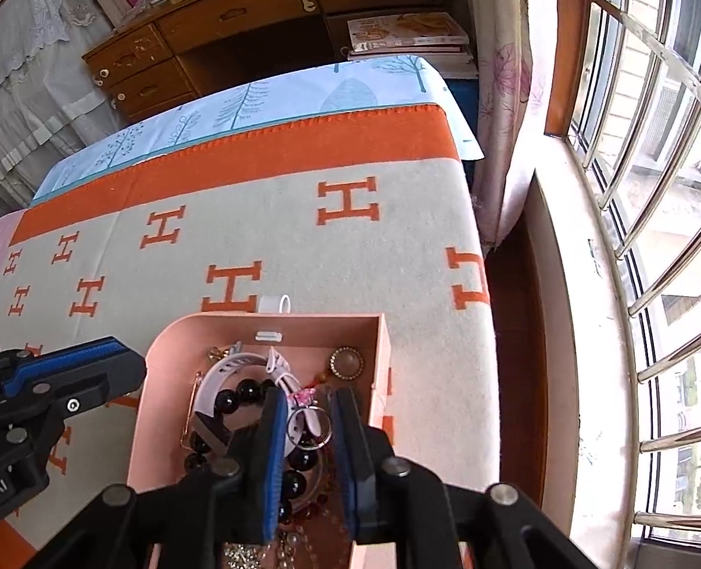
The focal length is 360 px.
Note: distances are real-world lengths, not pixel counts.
distance the spot at [222, 461] and the spot at [46, 365]
Tell me briefly.
Roughly 0.087 m.
distance the spot at [249, 362] and the spot at [60, 147]
Tell me briefly.
Roughly 1.546 m.
distance the spot at [563, 466] and the spot at [87, 406]
Tell me briefly.
Roughly 0.670 m.
I want to know how far the spot at [222, 461] is from the camera. Tell me briefly.
I'd say 0.074 m.
What distance is the spot at [87, 406] from the camera at? Tell me briefly.
I'd say 0.094 m.
farther from camera: the spot at [129, 209] or the spot at [249, 362]? Tell me briefly.
Looks like the spot at [129, 209].
Camera-wise, the spot at [60, 147] or the spot at [46, 365], which is closer? Tell me briefly.
The closer one is the spot at [46, 365].
What's the distance to the spot at [563, 466] from the camera position? Tell me briefly.
Somewhere near 0.482 m.
